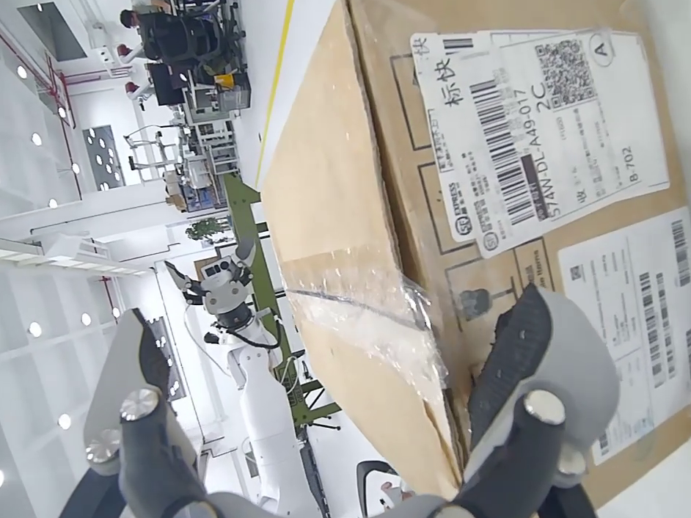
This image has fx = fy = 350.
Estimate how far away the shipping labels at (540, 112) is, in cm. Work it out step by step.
Actual span ~ 7.7 cm
Opposite edges: (524, 30), (564, 224)
Span in pixels = sqrt((564 - 524)**2 + (224 - 30)**2) = 198 px
Distance = focal length * actual span / span in pixels = 350 * 7.7 / 198 = 13.6 cm
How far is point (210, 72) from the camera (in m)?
3.837
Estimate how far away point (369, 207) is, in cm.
13.4
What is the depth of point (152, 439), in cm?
7.3
